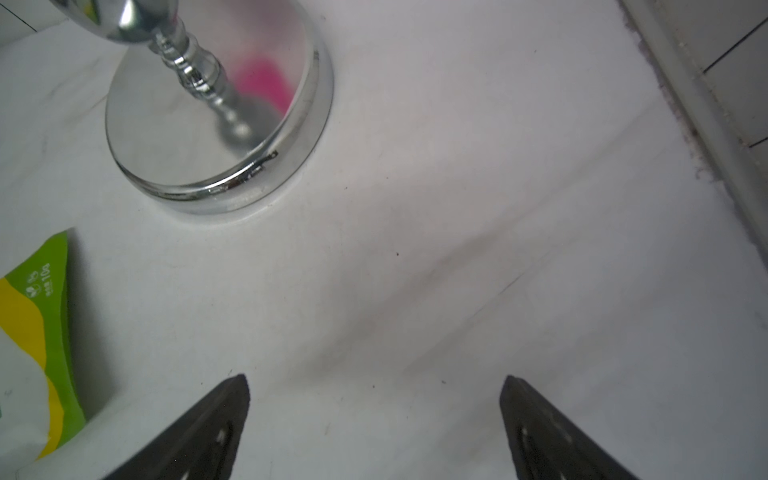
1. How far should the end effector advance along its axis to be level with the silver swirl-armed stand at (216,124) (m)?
0.105
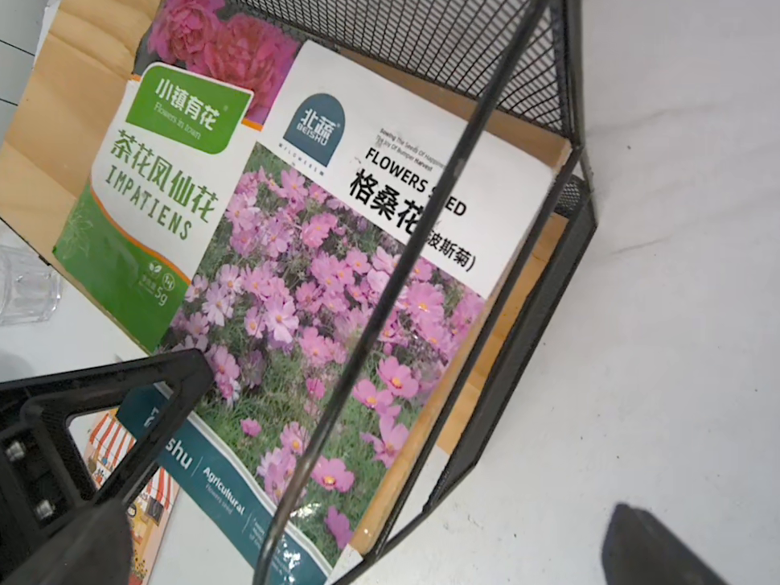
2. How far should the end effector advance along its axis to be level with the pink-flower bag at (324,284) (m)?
0.112
